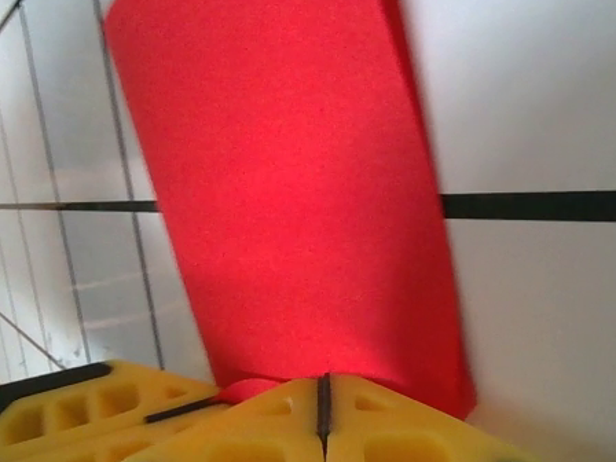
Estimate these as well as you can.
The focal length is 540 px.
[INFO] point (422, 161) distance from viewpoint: 0.087 meters.
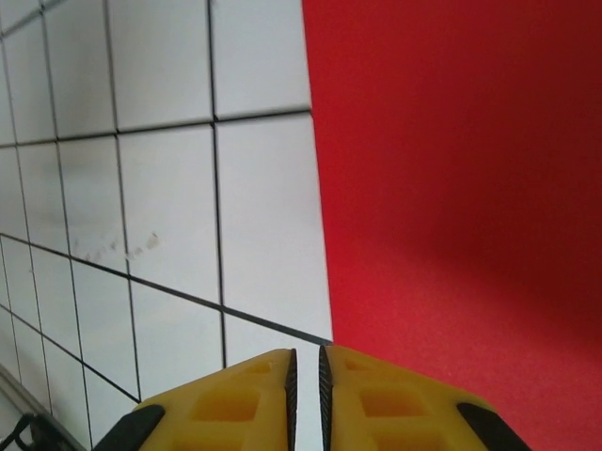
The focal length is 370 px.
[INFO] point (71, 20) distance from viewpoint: 0.265 meters.
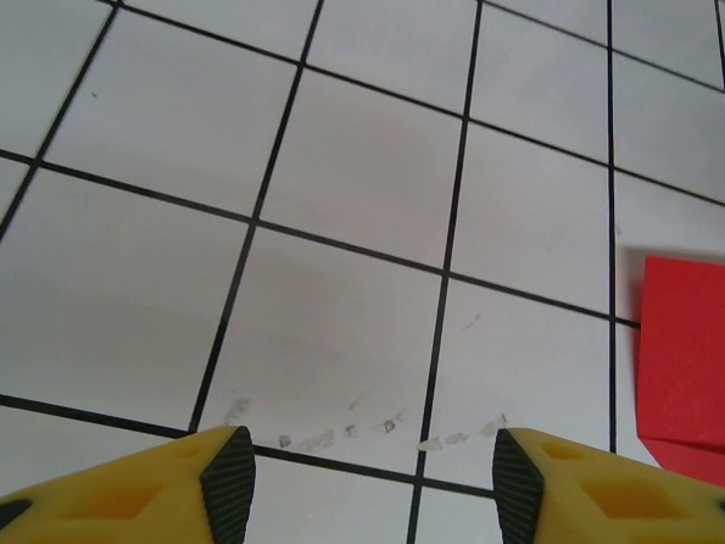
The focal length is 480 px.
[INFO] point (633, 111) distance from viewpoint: 0.321 meters.
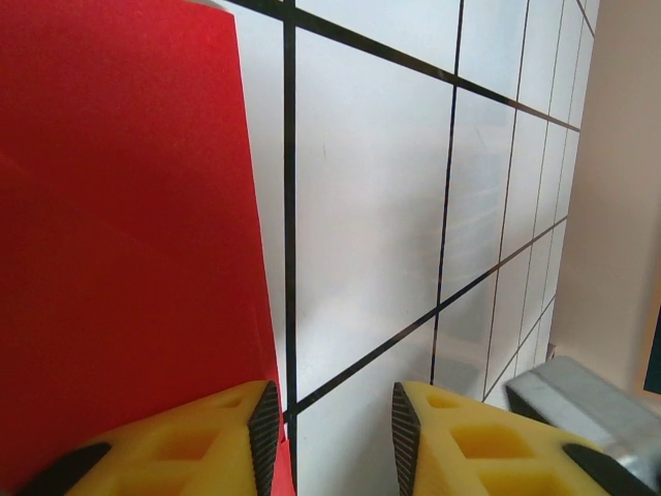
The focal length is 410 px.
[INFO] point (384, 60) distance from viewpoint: 0.124 meters.
